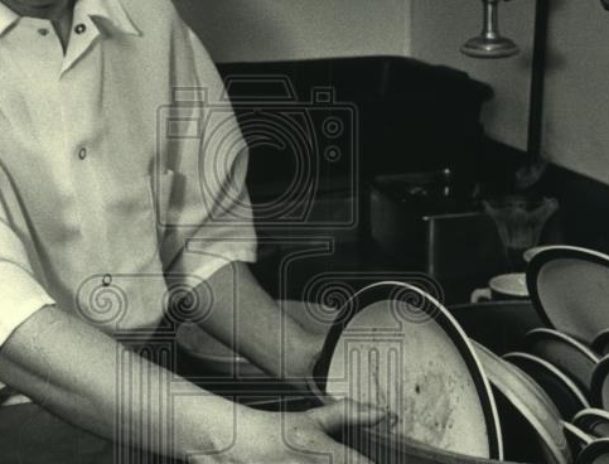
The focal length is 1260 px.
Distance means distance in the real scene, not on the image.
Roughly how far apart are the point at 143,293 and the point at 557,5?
2.72ft

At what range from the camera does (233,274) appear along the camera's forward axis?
1409mm

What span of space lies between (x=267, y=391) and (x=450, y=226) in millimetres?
474

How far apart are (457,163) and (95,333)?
964mm

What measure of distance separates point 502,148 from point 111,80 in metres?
0.85

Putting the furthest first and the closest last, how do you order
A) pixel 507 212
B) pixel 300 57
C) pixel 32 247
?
pixel 300 57 → pixel 507 212 → pixel 32 247

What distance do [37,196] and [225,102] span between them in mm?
285

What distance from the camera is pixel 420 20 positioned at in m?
2.28

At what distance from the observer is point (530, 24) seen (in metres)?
1.96

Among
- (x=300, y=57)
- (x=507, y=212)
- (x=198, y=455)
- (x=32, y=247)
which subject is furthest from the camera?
(x=300, y=57)

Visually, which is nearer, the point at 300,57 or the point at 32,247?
the point at 32,247

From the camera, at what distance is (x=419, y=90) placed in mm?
2160

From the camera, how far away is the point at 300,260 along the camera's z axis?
1.91m

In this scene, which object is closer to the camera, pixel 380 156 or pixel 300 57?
pixel 380 156

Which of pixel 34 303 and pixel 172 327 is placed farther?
pixel 172 327

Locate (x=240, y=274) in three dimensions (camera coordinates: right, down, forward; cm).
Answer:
(-7, 5, 141)

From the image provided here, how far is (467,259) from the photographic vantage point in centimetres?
175

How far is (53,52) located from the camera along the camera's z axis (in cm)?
131

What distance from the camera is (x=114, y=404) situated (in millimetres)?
1026

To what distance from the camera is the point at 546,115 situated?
1922mm

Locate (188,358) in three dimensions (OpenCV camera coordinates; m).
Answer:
(-0.14, 0.16, 1.57)

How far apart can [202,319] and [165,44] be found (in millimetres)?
322

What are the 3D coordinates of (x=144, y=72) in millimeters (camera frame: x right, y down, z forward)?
(-182, -182, 1424)
